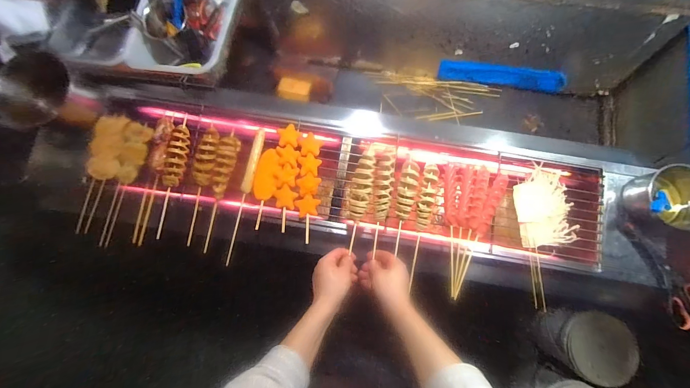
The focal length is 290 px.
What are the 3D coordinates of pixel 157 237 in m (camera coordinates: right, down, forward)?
(-0.429, 0.100, 0.672)

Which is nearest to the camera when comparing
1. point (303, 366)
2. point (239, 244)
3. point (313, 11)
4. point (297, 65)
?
point (303, 366)

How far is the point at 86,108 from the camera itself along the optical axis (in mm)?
727

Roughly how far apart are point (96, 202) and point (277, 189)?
424mm

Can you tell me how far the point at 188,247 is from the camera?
2.192 ft

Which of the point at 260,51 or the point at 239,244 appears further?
the point at 260,51

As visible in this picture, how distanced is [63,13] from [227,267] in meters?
0.81

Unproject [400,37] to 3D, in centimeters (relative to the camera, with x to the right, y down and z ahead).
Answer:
(15.6, -44.1, 82.9)

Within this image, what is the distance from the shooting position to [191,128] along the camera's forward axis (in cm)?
69.9

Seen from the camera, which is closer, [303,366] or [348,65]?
[303,366]

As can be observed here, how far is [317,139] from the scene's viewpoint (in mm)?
668

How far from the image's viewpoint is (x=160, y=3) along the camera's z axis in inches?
29.53

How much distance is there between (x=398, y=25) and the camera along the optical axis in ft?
2.66

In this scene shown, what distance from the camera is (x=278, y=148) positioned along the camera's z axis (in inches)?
26.49

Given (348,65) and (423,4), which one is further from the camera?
(348,65)

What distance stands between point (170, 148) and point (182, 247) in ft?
0.76

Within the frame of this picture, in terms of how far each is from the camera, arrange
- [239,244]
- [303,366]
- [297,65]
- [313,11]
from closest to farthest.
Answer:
[303,366] < [239,244] < [313,11] < [297,65]

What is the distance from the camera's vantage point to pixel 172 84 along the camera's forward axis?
69.1 centimetres

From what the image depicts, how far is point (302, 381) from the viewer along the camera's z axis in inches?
17.94

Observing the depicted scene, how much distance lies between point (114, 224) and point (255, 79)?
0.59m

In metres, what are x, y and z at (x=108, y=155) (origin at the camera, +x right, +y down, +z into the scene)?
(-0.567, -0.092, 0.705)

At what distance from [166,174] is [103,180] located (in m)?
0.16

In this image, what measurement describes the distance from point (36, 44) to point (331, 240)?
92.5 cm
